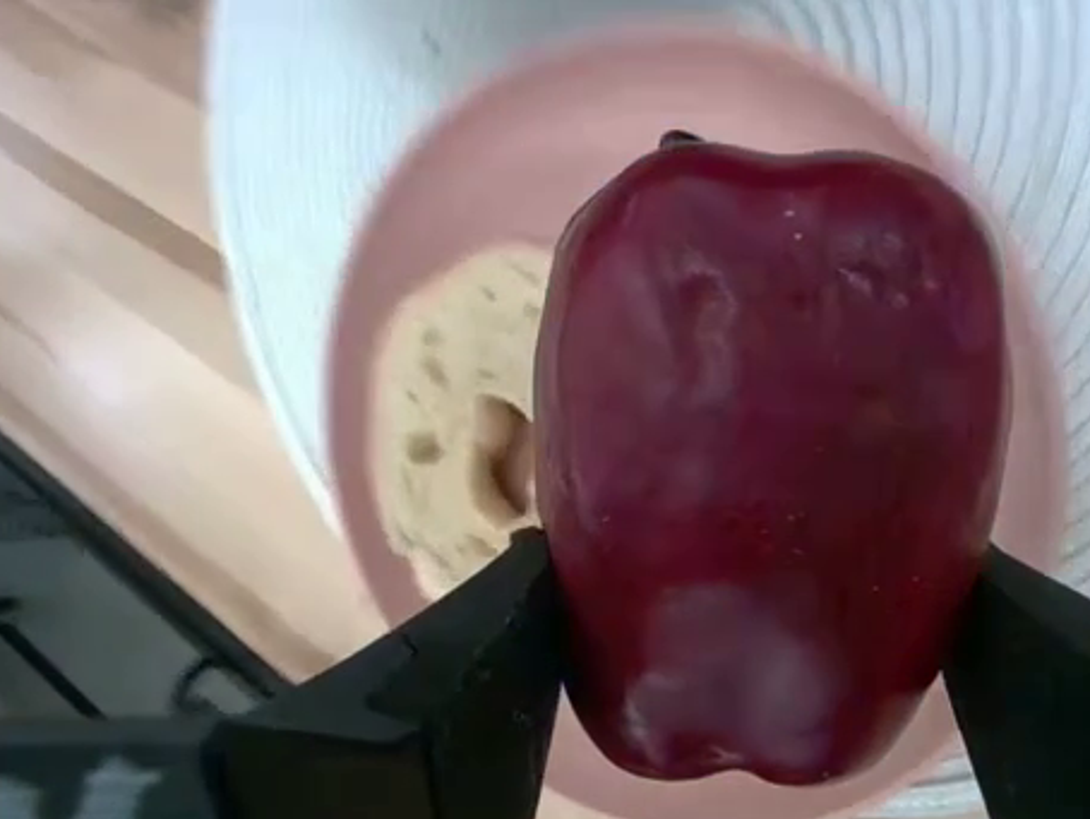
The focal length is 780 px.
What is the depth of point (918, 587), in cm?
8.2
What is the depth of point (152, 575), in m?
0.332
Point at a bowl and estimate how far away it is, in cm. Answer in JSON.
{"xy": [498, 171], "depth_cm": 20.3}
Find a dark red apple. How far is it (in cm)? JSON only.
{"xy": [769, 392], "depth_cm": 7.6}
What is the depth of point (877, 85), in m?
0.172
